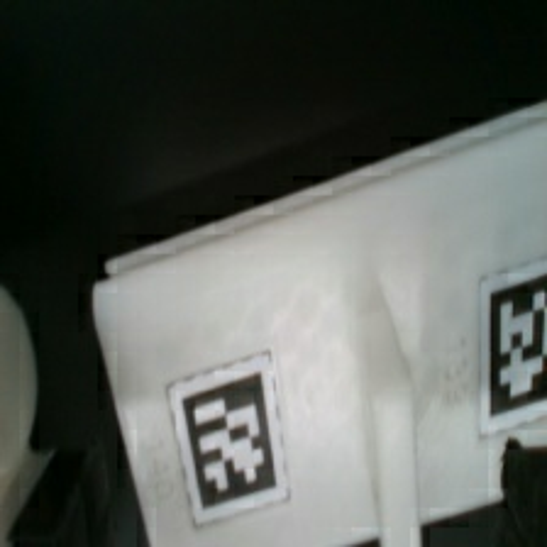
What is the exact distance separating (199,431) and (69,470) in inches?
1.24

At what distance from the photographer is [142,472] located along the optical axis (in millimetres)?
98

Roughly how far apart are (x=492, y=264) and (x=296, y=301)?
0.145 ft

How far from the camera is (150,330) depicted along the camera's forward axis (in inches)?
3.55

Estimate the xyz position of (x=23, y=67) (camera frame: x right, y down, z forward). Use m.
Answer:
(-0.059, -0.026, 0.089)

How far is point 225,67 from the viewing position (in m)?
0.09

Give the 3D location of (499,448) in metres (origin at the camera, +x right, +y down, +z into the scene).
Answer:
(0.056, 0.025, 0.098)

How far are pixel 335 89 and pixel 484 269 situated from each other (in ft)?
0.14

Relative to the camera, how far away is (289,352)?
9.2 cm

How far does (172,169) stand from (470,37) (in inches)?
2.84

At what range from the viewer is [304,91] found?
9.1cm

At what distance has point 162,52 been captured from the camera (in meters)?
0.09

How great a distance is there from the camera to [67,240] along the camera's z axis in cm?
9.9

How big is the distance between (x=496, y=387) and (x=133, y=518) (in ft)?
0.34

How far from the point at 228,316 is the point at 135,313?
0.02m

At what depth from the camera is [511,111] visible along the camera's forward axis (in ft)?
0.30

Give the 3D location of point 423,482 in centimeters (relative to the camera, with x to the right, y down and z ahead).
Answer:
(3.8, 3.1, 10.0)

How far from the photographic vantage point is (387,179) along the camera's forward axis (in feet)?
0.28
